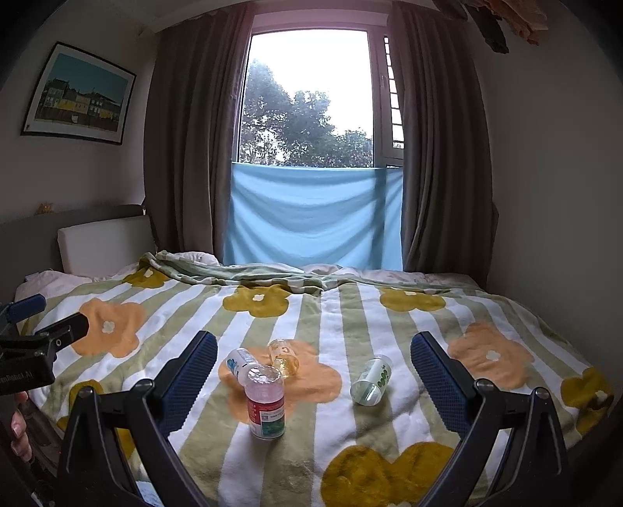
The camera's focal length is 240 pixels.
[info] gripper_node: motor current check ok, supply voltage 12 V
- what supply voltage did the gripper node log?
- 12 V
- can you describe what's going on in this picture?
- it's a bedroom with a bed covered in a striped, flowery bedspread, and a few small containers are sitting on it. behind the bed there's a window with dark curtains and a light blue cloth over its lower part. black gripper jaws stick into the view from the bottom, and a framed picture hangs on the left wall.
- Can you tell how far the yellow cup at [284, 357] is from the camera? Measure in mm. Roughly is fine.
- I'd estimate 476 millimeters.
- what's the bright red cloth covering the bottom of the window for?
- can't tell what it's for, but it's light blue, not red
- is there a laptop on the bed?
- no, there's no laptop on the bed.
